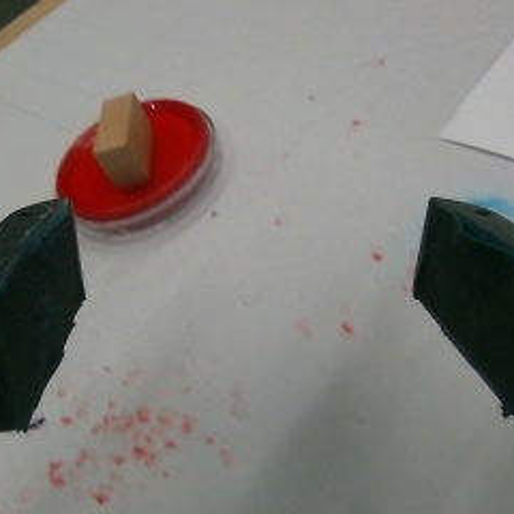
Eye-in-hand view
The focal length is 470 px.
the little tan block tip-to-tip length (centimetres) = 3.9
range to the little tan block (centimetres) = 17.8
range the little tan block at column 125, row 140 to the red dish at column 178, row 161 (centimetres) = 2.8
